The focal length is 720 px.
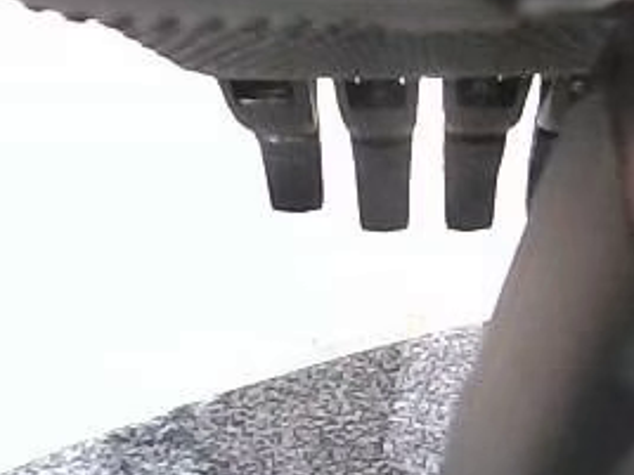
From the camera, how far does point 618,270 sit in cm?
4.7

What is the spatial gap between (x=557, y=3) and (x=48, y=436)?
46.8 centimetres

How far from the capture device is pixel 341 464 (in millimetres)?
453

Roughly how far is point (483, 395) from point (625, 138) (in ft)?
0.095

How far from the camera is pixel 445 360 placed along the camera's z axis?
18.59 inches

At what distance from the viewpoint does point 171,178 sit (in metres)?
0.519

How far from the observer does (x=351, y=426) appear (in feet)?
1.508

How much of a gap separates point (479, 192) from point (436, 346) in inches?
12.43

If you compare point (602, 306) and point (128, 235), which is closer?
point (602, 306)

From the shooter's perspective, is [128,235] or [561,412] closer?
[561,412]

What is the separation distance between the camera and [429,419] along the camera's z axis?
45.9 centimetres

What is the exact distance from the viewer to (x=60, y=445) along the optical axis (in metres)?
0.465

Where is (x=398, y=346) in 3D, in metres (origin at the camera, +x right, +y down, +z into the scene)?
(0.055, 0.073, 0.476)

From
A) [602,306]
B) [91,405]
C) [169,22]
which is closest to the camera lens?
[602,306]

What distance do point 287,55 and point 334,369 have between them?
0.402 meters

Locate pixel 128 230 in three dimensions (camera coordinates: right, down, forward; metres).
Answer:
(-0.122, -0.004, 0.507)

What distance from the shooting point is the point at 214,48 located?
0.083 metres

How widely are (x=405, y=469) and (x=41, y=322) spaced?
9.77 inches

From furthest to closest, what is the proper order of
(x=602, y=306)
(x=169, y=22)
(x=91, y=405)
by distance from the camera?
(x=91, y=405) > (x=169, y=22) > (x=602, y=306)

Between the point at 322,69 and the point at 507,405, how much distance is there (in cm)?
5.0

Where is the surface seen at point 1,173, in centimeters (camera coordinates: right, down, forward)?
(-20.7, -4.2, 52.4)

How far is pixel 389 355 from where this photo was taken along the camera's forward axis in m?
0.474
